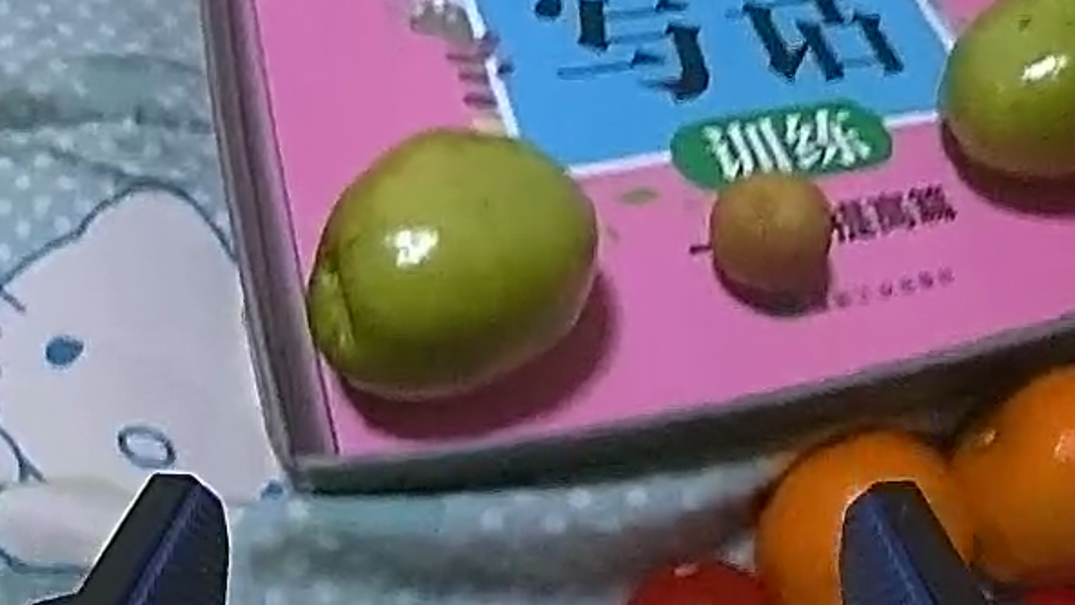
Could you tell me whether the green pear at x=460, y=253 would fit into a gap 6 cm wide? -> yes
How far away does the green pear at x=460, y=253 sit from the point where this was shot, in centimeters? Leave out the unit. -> 16.7
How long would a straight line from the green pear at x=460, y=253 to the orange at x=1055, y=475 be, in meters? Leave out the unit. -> 0.108
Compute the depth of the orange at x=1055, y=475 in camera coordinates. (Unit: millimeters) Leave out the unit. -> 175
